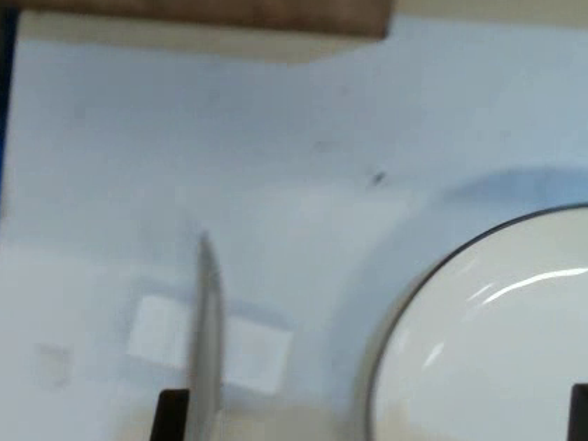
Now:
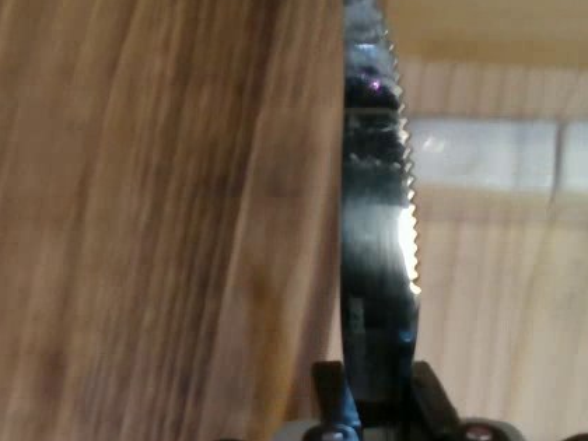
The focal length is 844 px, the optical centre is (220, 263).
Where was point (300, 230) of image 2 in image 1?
out of view
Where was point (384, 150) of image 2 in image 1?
moved
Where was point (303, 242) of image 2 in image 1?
out of view
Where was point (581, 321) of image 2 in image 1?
out of view
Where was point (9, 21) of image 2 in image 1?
out of view
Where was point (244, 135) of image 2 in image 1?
out of view
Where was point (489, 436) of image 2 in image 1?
on the gripper
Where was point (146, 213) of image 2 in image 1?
out of view
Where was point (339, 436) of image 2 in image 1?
on the gripper
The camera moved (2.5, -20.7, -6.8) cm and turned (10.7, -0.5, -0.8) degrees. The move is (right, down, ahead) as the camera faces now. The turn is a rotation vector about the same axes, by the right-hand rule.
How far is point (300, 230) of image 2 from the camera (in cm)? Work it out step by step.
Match in image 1: out of view, so can't triangulate
Depth ≈ 38.5 cm
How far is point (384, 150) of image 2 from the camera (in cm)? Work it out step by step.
Match in image 1: it moved, so can't triangulate
Depth ≈ 16.3 cm
